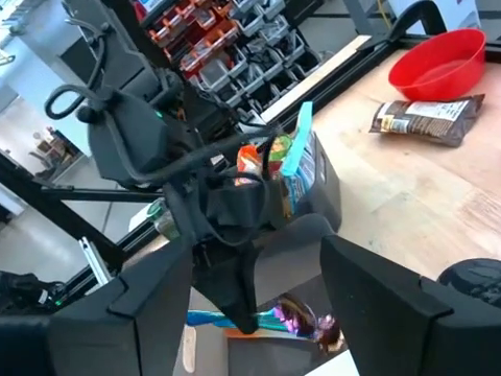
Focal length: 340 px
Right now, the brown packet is 0.414 meters from the gripper tips.
